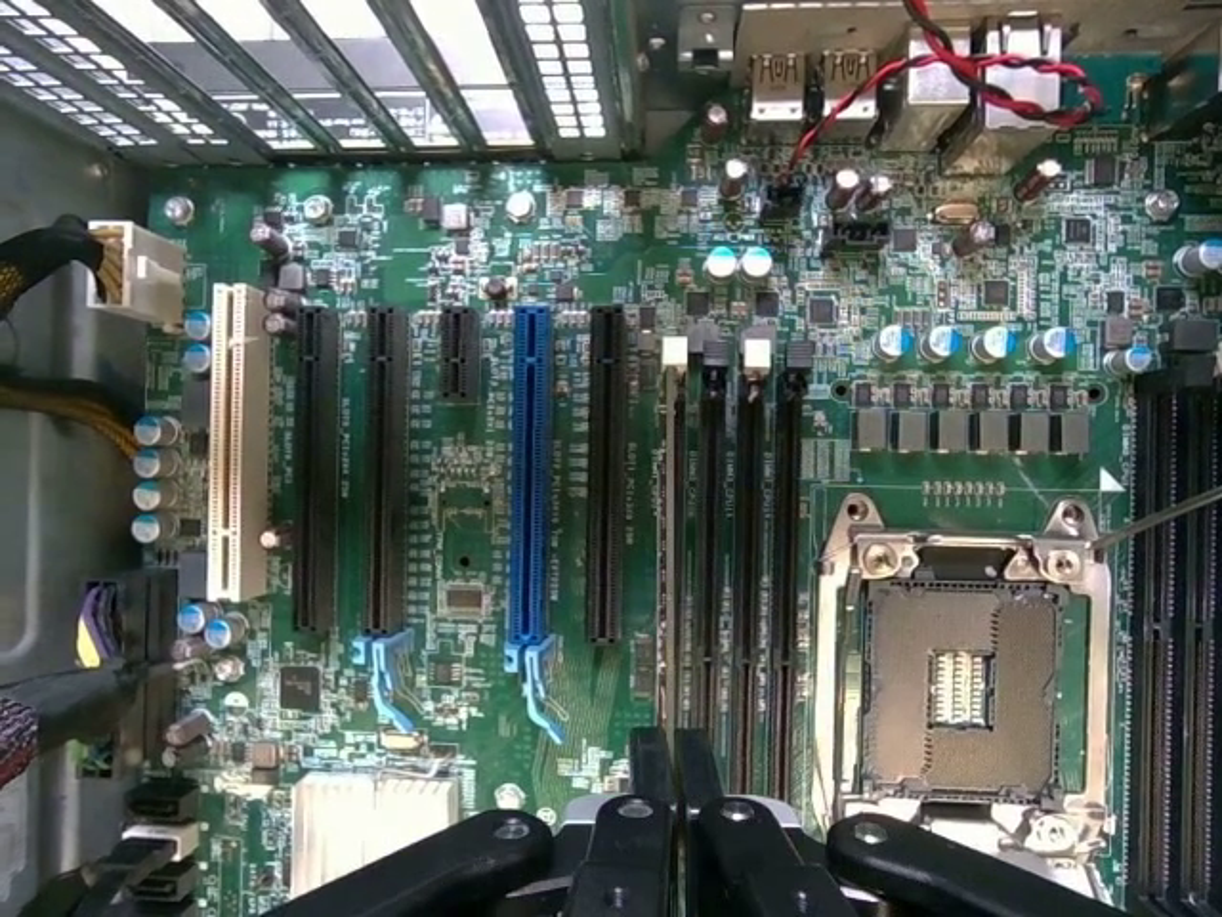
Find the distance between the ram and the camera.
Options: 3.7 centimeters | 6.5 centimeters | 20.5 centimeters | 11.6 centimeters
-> 20.5 centimeters
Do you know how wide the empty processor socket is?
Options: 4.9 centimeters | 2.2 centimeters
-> 4.9 centimeters
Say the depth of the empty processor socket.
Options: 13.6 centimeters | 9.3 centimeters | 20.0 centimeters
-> 20.0 centimeters
